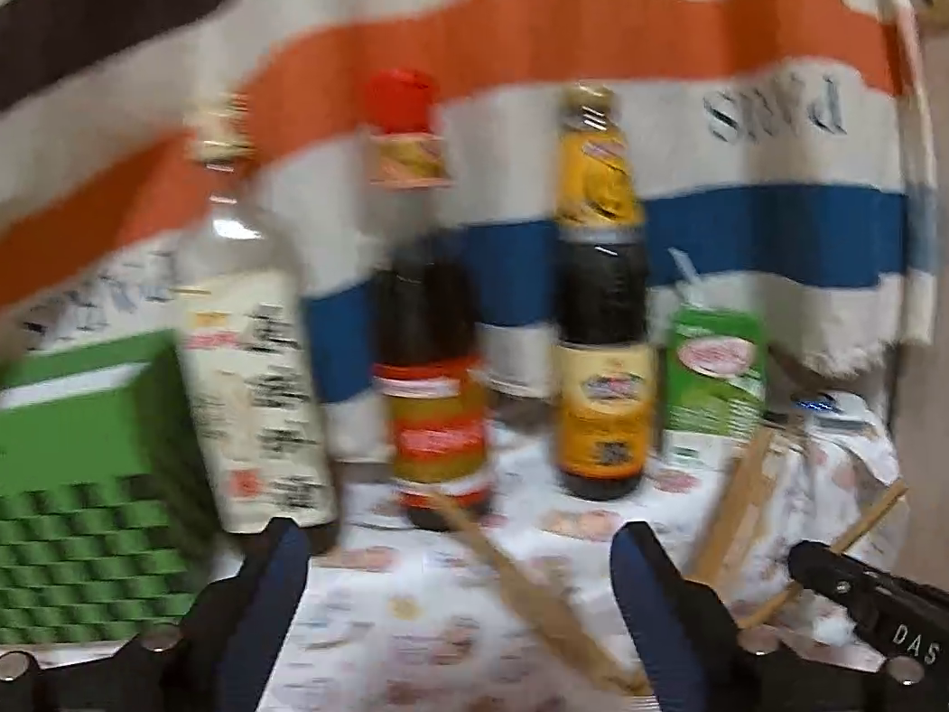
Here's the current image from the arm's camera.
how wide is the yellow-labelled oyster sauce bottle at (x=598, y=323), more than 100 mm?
No
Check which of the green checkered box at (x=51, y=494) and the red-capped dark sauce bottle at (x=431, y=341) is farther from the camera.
The red-capped dark sauce bottle
